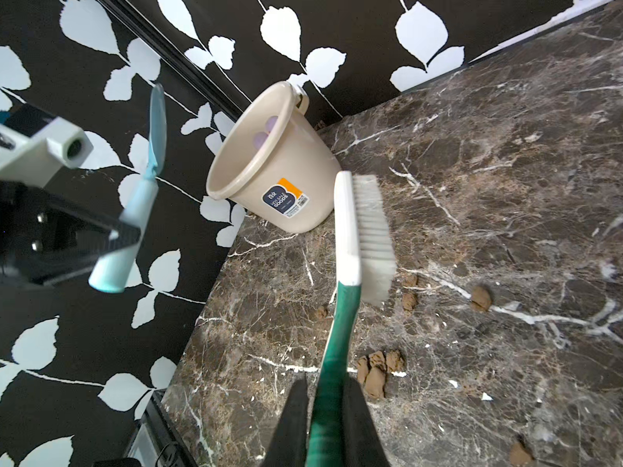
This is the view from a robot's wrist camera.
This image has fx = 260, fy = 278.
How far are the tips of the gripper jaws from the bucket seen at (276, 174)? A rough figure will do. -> 34cm
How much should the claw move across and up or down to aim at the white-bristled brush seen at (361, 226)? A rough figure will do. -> right 2cm; up 3cm
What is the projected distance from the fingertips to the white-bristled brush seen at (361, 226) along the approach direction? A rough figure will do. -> 6cm
